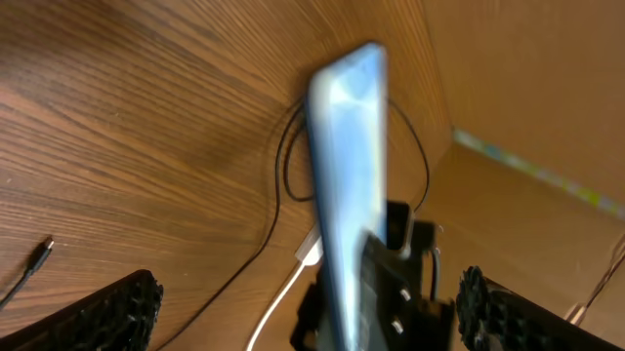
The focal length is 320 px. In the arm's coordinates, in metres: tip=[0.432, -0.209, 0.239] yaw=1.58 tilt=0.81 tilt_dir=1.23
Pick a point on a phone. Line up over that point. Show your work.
Phone: at (346, 97)
Going straight down, the gripper lands at: (75, 63)
Offset right in the image: about 0.045 m
Offset up in the image: about 0.037 m (measured in the arm's xy plane; from this camera angle, the point appears below the landing spot)
Image right, in the arm's axes = (cos(yaw), sin(yaw)) = (cos(1.58), sin(1.58)) = (-0.009, 1.000)
Image up, in the arm's axes = (-sin(yaw), cos(yaw)) = (-1.000, -0.009)
Move = offset right * image right + offset up * image up = 0.045 * (-0.009, 1.000) + 0.037 * (-1.000, -0.009) = (-0.037, 0.045) m
Goal = tip + move = (0.432, -0.209) + (-0.037, 0.045) = (0.395, -0.164) m
Length of the move = sqrt((-0.037)^2 + 0.045^2) = 0.058 m
Lined up to begin with (within 0.02 m)? 0.058 >= 0.02, so no
